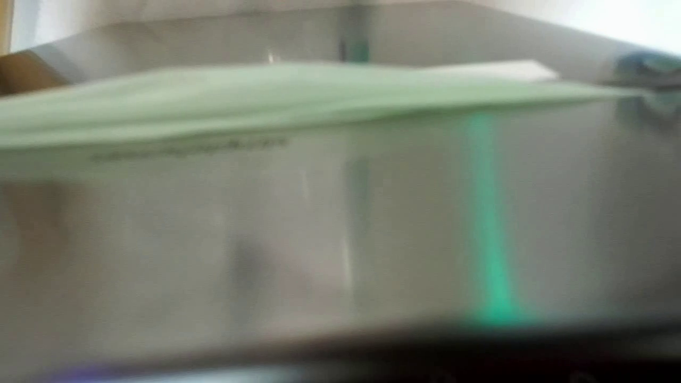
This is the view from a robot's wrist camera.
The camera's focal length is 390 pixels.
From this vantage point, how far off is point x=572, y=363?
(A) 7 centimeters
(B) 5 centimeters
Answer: A
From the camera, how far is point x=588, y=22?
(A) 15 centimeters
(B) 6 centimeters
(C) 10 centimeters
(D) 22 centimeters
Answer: D
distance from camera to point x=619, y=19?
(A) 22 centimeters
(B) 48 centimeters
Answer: A
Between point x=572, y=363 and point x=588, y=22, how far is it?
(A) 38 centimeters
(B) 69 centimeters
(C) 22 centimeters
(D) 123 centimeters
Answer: C
